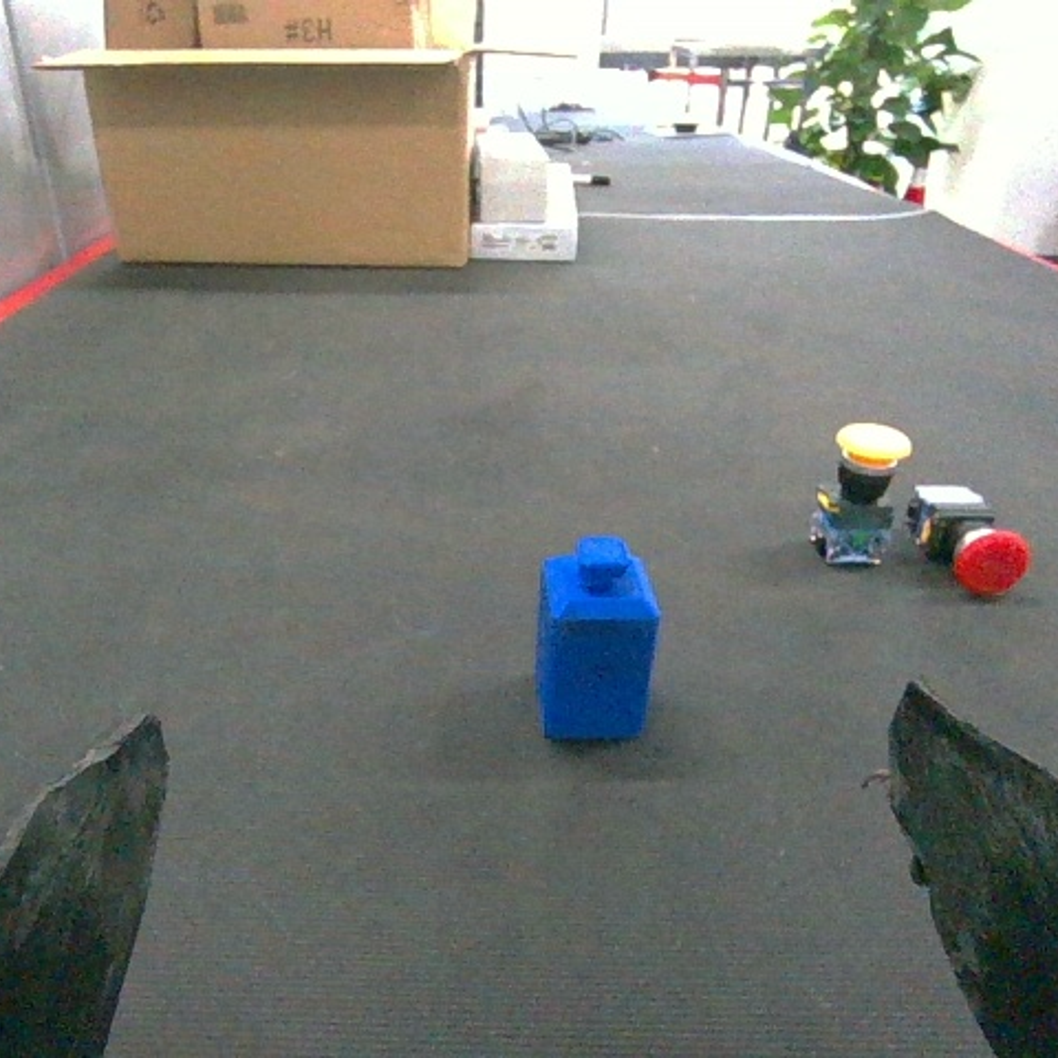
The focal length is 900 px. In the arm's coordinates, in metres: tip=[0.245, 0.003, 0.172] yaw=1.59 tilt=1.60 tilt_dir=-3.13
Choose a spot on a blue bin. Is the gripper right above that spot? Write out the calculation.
Blue bin: pixel (600, 618)
Spot straight below the gripper: below the picture
Offset right in the picture ≈ 0.056 m
Offset up in the picture ≈ 0.234 m
Picture right, in the arm's axes = (cos(yaw), sin(yaw)) = (cos(1.59), sin(1.59)) = (-0.019, 1.000)
Picture up, in the arm's axes = (-sin(yaw), cos(yaw)) = (-1.000, -0.019)
Move = offset right × picture right + offset up × picture up = 0.056 × (-0.019, 1.000) + 0.234 × (-1.000, -0.019) = (-0.235, 0.052) m
Target = tip + move = (0.245, 0.003) + (-0.235, 0.052) = (0.010, 0.055) m
Distance to move = √((-0.235)² + 0.052²) = 0.241 m
Lined up (within 0.02 m)? 0.241 ≥ 0.02, so no
